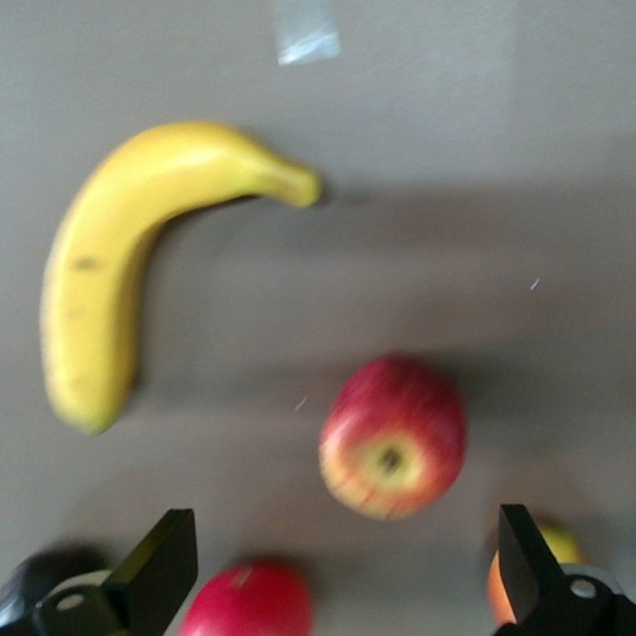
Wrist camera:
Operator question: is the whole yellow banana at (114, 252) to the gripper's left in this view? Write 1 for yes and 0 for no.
1
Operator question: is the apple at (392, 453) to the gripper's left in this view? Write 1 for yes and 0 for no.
0
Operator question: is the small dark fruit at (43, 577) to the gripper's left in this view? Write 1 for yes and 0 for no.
1
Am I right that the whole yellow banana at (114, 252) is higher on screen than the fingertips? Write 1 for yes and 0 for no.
1.
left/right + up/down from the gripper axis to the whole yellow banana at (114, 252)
Move 0.112 meters to the left and 0.088 meters up.
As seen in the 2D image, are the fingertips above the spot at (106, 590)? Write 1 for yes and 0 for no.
1.
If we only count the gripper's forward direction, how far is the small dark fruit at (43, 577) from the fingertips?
Approx. 0.138 meters.
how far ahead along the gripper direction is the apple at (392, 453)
Roughly 0.064 meters ahead of the tips.
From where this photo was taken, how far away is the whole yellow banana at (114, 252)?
Looks like 0.233 meters.
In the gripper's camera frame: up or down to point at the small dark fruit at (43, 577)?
In the picture, down.
